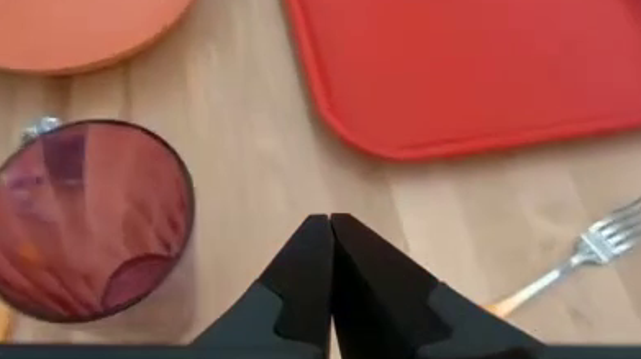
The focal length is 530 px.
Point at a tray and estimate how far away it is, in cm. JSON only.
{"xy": [499, 33], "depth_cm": 46.6}
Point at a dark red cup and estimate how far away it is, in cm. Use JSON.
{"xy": [87, 200], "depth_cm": 24.7}
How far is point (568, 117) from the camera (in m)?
0.42
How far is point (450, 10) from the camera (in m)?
0.48
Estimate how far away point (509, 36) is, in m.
0.47
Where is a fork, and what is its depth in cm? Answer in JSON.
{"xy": [630, 222], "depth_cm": 38.3}
